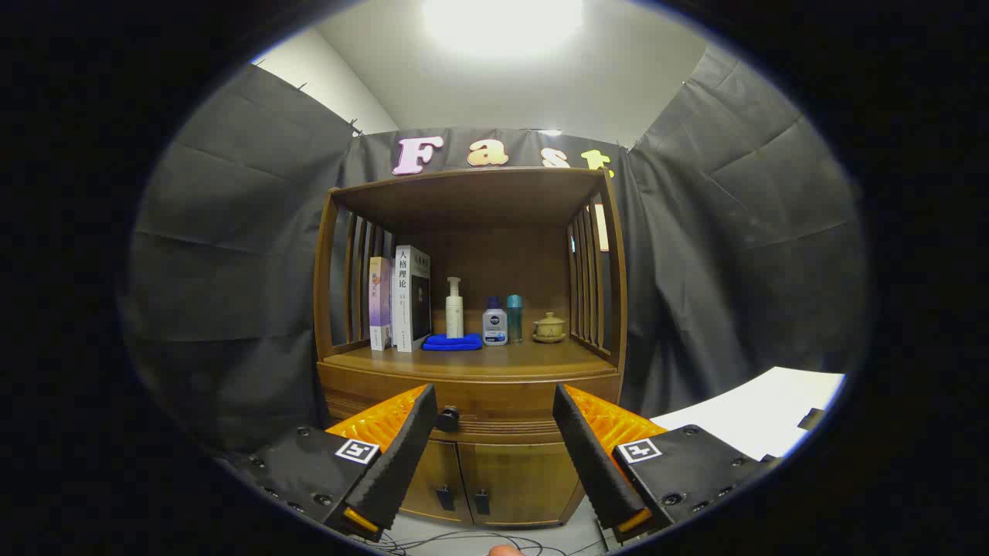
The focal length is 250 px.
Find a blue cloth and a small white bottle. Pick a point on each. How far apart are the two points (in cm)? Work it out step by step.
Blue cloth: pixel (453, 342), depth ≈ 57.1 cm
Small white bottle: pixel (494, 322), depth ≈ 62.7 cm
Gap across the image ≈ 10.5 cm
Depth gap = 62.7 − 57.1 = 5.6 cm
Straight-line distance = √(gap across the image² + depth gap²) = √(10.5² + 5.6²) = 11.9 cm
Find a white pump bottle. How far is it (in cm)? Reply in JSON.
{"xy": [455, 306], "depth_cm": 63.7}
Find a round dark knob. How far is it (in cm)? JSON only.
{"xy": [447, 419], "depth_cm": 33.2}
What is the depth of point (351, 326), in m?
0.502
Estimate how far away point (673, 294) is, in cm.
95.5
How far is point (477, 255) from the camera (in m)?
0.755
